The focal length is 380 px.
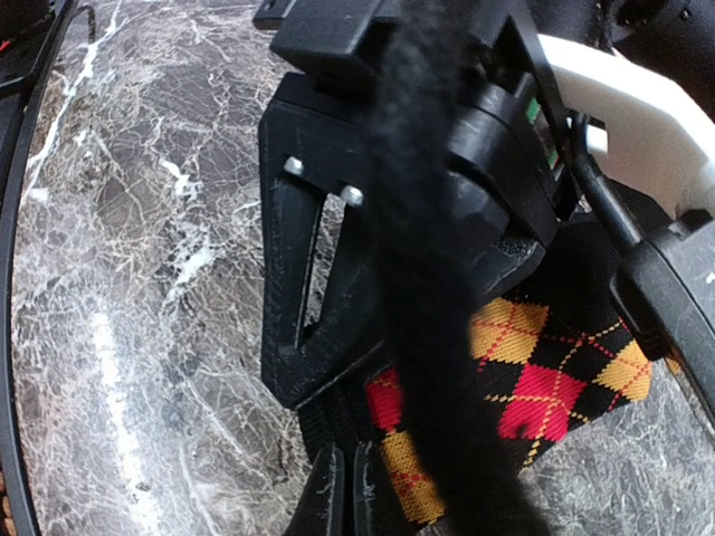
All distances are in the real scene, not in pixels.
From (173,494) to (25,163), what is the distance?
6.95 inches

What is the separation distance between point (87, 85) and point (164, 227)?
0.14 m

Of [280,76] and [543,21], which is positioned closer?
[543,21]

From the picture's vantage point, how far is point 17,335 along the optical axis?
107 millimetres

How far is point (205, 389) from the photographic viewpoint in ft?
0.39

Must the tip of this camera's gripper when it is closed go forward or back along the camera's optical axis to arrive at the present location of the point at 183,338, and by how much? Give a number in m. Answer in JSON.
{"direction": "forward", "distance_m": 0.031}

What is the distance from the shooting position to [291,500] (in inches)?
4.14

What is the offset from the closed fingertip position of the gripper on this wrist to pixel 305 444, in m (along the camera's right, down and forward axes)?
(-0.013, 0.002, 0.014)

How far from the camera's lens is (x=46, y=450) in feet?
0.30

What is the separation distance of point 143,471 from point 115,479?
0.035 feet

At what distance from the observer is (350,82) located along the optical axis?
0.07 m

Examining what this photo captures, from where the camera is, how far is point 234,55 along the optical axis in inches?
8.76

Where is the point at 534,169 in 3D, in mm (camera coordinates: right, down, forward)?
(36, -19, 66)

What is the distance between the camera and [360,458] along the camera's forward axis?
83mm

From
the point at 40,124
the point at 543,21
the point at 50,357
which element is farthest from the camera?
the point at 40,124

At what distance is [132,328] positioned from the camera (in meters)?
0.12

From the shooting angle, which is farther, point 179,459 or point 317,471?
point 179,459

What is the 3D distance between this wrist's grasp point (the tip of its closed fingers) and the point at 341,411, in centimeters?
1.5

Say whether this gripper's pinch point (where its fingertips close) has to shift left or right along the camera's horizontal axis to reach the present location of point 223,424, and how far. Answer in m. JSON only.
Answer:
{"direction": "left", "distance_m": 0.040}

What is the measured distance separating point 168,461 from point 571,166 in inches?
5.53

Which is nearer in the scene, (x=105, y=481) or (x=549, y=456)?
(x=105, y=481)

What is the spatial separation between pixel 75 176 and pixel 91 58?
126mm

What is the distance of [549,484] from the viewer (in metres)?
0.12

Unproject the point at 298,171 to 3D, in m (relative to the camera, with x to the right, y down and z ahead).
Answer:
(-0.011, -0.022, 0.085)

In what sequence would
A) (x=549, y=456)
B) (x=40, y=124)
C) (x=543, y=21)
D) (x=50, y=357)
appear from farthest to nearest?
(x=40, y=124) → (x=549, y=456) → (x=50, y=357) → (x=543, y=21)

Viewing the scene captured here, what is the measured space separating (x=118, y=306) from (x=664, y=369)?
0.902 ft

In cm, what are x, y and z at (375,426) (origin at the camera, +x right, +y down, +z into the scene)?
(1.0, 5.1, 11.8)
